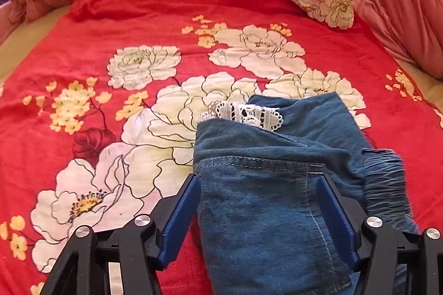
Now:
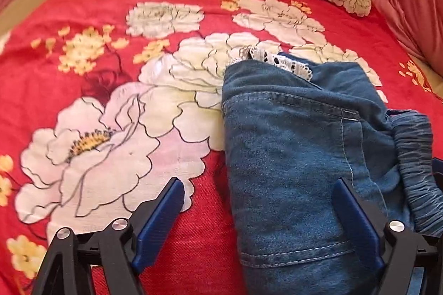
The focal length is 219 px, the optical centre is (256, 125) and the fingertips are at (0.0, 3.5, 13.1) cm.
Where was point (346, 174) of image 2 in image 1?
[310, 226]
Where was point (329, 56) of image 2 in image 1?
[308, 85]
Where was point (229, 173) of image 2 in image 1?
[201, 234]
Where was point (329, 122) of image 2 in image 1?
[293, 179]
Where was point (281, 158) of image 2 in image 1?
[241, 222]
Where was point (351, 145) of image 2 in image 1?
[316, 199]
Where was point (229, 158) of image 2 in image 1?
[200, 220]
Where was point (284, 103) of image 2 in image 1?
[246, 167]
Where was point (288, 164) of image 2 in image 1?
[248, 227]
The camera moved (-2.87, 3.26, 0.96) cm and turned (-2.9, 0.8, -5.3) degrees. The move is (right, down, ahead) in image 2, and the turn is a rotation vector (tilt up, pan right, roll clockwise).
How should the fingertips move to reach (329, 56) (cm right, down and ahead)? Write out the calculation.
In image 1: (308, 85)
Lens distortion: too large to triangulate
Depth by eye ~ 28.9 cm
Right of the camera ~ 10.5 cm
Down from the camera ~ -9.9 cm
Offset = (right, down, depth) - fingertips = (10.5, -9.9, 28.9) - (0.0, 3.5, 13.1) = (10.5, -13.4, 15.8) cm
Between the fingers? no
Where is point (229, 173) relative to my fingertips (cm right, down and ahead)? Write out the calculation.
In image 1: (201, 234)
Lens distortion: too large to triangulate
Depth by eye ~ 11.6 cm
Right of the camera = (x - centre x) * depth / focal length = (229 - 256) * 11.6 / 219 = -1.4 cm
Down from the camera = (y - centre y) * depth / focal length = (173 - 125) * 11.6 / 219 = 2.5 cm
Offset = (right, down, depth) - fingertips = (-1.4, 2.5, 11.6) - (0.0, 3.5, 13.1) = (-1.4, -1.0, -1.5) cm
Between the fingers? maybe
